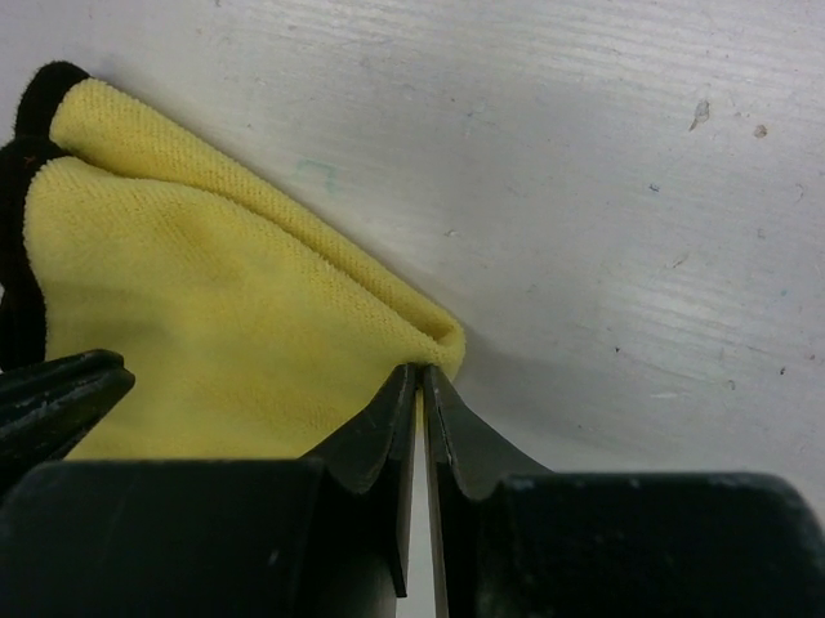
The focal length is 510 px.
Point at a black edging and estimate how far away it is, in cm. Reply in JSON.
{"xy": [44, 95], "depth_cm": 14.5}
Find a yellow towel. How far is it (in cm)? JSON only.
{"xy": [259, 328], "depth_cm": 16.6}
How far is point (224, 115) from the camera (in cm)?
15.6
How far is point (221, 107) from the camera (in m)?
0.156
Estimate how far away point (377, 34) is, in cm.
13.8
